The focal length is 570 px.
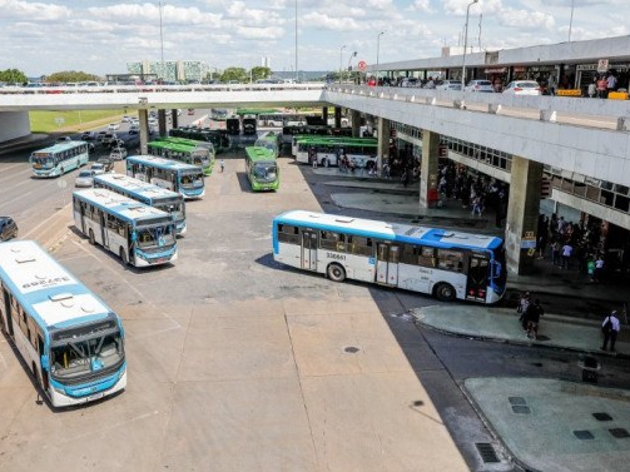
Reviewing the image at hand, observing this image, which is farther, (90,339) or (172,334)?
(172,334)

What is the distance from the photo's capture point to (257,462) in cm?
1332

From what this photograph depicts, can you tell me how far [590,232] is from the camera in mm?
29713

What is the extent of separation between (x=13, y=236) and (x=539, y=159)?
28.5m

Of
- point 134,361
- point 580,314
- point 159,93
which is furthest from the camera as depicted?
point 159,93

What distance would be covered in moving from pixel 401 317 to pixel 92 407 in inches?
461

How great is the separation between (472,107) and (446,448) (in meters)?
21.4

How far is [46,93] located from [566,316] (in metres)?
54.0

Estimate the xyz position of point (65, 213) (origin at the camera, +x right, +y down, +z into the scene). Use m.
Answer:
(-17.70, -1.60, 40.04)

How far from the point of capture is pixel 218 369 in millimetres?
17809

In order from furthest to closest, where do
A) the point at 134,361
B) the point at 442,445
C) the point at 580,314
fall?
1. the point at 580,314
2. the point at 134,361
3. the point at 442,445

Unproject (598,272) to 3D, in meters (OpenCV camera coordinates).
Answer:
(12.76, 1.64, 25.98)

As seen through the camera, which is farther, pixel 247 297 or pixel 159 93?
pixel 159 93

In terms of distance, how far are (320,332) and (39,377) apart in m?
9.32

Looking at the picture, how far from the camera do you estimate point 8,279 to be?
59.0 ft

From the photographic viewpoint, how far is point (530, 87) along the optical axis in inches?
1342

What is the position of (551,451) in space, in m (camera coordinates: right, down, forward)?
(5.72, 5.21, 13.90)

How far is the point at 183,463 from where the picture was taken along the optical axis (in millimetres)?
13252

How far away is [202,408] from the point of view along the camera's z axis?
51.2 ft

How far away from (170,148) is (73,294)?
36.7 meters

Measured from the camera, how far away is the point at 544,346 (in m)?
19.8

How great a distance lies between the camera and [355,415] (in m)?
15.4

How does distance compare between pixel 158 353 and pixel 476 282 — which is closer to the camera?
pixel 158 353
